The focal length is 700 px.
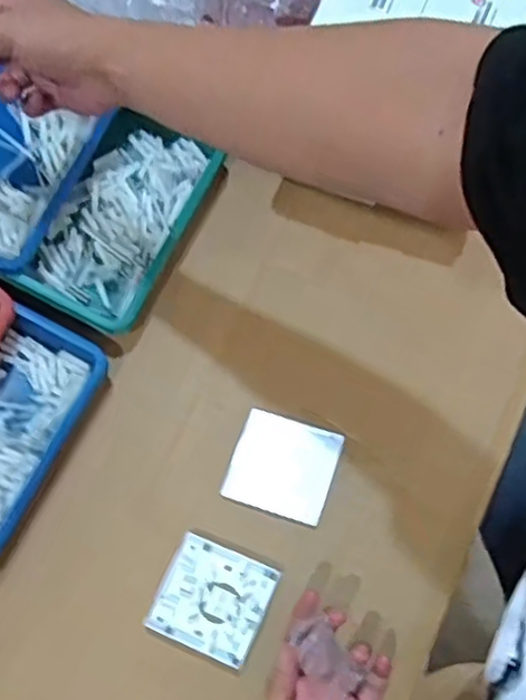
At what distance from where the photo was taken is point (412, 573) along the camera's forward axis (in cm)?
56.6

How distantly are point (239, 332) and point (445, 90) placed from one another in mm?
325

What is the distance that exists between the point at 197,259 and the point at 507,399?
31.6 centimetres

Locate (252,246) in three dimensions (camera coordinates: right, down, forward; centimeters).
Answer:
(-1.2, -9.5, 71.3)

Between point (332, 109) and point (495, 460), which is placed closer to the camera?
point (332, 109)

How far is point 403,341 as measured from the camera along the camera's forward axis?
25.86 inches

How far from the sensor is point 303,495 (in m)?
0.591

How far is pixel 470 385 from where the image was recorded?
0.635 meters

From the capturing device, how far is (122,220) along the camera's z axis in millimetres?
700

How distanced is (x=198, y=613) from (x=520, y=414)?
327 mm

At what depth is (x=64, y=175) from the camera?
0.695m

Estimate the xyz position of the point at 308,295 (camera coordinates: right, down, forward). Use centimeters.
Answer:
(4.2, -4.6, 68.8)

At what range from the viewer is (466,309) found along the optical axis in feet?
2.176

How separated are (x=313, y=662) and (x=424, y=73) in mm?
383

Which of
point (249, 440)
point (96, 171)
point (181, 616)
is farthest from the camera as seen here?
point (96, 171)

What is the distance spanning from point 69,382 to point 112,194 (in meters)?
0.197

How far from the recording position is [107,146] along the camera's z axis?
2.408 feet

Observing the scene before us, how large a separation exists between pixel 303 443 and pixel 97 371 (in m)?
0.198

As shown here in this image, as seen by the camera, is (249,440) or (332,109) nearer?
(332,109)

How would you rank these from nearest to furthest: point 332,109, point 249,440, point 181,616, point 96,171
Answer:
point 332,109 < point 181,616 < point 249,440 < point 96,171

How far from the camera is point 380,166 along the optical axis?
43.2 centimetres

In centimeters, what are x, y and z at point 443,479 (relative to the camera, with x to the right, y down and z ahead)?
(15.7, 11.7, 60.9)
